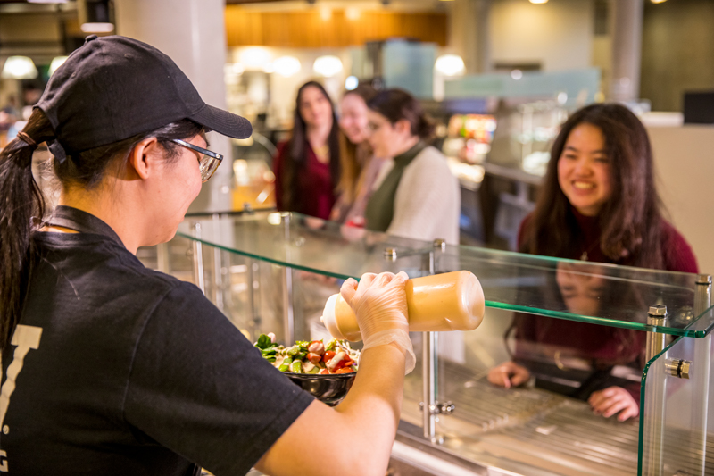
I need the length of the black baseball cap at 124,96. [centimetres] No need to be exact. Answer: 27
Which is further into the scene, the woman leaning on counter at 596,229 or the clear plastic glove at 381,311? Answer: woman leaning on counter
Does a 14 cm opening suffice to grasp the squeeze bottle at 422,306 across its width? Answer: Yes.
